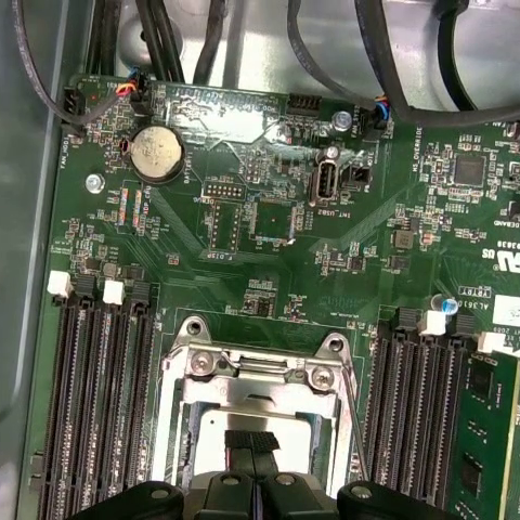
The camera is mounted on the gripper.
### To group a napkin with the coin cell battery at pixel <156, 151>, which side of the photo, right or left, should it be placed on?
left

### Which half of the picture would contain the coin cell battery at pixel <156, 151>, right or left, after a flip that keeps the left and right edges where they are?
left

